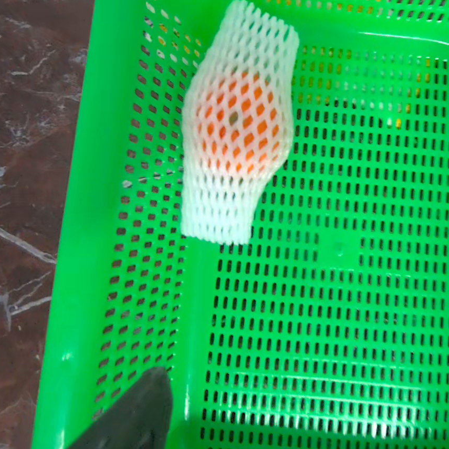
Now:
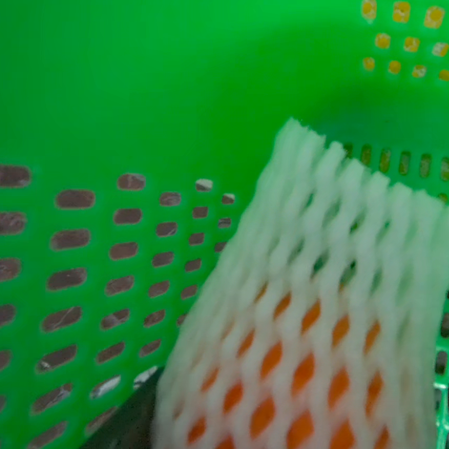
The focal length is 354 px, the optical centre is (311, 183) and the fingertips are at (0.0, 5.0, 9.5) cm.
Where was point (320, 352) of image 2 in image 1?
[250, 66]
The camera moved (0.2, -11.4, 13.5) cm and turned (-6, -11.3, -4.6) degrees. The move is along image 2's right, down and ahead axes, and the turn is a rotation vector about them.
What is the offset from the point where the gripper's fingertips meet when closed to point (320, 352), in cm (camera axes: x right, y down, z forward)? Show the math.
In image 1: (250, 66)
Lens distortion: small, but non-square pixels can throw off triangulation
Estimated depth ~ 6.8 cm
Right of the camera ~ 0.2 cm
Down from the camera ~ 3.0 cm
From the fingertips = (right, down, depth) - fingertips = (0.2, 3.0, 6.8) - (0.0, 5.0, 9.5) = (0.2, -2.0, -2.7) cm
Is that point where the fingertips would close? no
